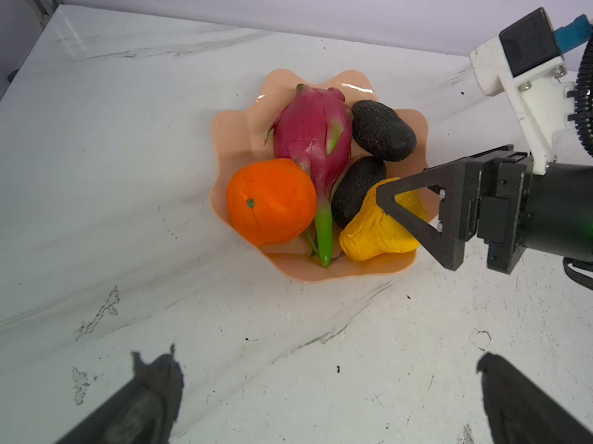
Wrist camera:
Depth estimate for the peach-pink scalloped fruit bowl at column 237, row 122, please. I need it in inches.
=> 13.2 inches from the camera.
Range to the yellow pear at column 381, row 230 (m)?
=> The yellow pear at column 381, row 230 sits about 0.234 metres away.
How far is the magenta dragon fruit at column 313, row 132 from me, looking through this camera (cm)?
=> It's 29.1 centimetres away.
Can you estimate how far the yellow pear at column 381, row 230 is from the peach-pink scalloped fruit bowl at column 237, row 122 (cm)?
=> That's roughly 19.7 centimetres.
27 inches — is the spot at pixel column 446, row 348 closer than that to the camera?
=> Yes
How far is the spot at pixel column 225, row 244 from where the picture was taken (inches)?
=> Around 13.3 inches.
